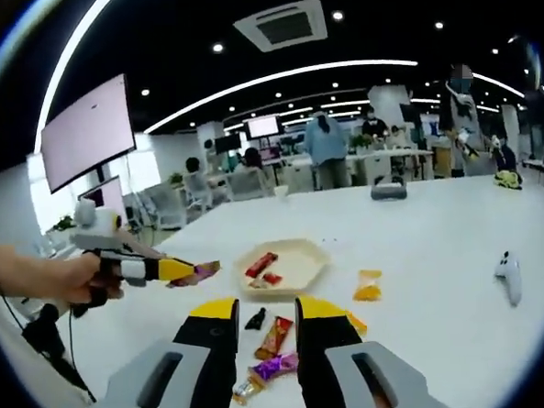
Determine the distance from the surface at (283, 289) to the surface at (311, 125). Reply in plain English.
They're about 208.7 centimetres apart.
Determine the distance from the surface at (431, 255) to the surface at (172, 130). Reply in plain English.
They're about 600.8 centimetres apart.
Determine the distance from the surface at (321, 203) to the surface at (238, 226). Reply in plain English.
They're about 37.7 centimetres apart.
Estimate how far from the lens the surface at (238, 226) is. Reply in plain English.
It's roughly 77.4 centimetres from the lens.
